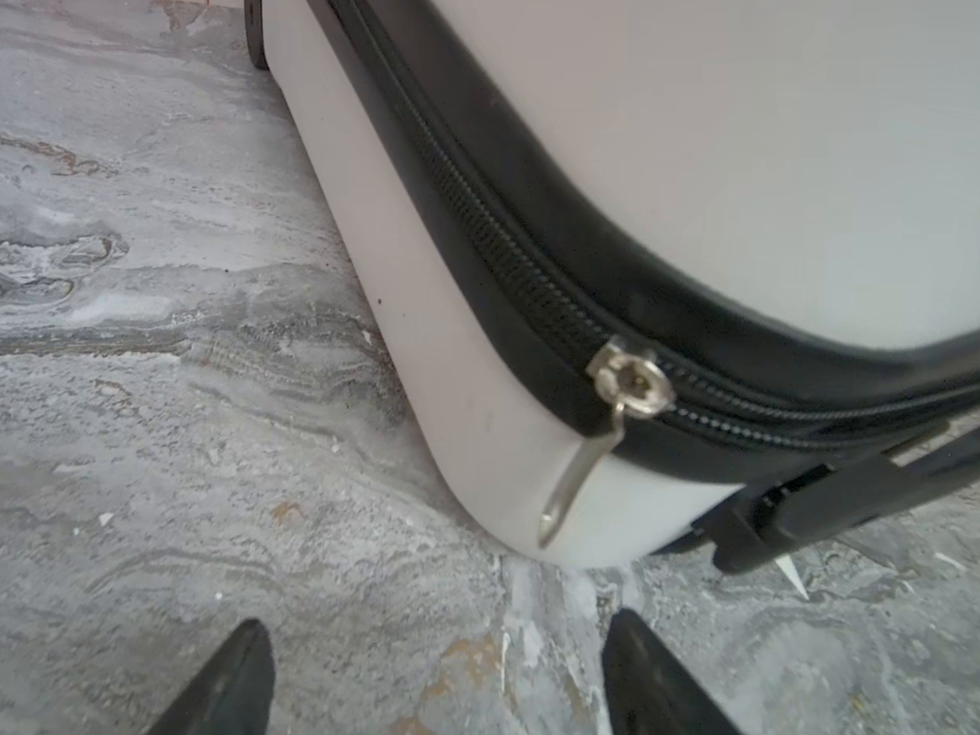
If y coordinates were measured upward from the bottom edge of the photo, which of the luggage at pixel (752, 140) or the black side handle at pixel (820, 505) would have the larger y?

the luggage

Which side of the gripper, right or left, faces away from the luggage at pixel (752, 140) in the camera image?

left

